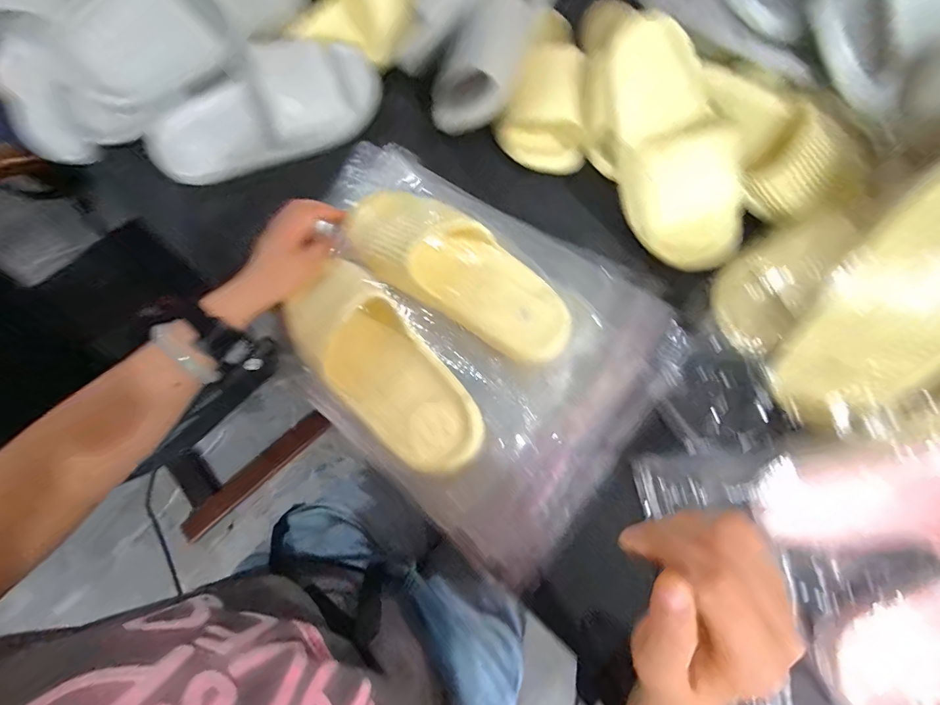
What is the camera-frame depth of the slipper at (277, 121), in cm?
48.4
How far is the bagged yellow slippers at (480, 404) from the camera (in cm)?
37.4
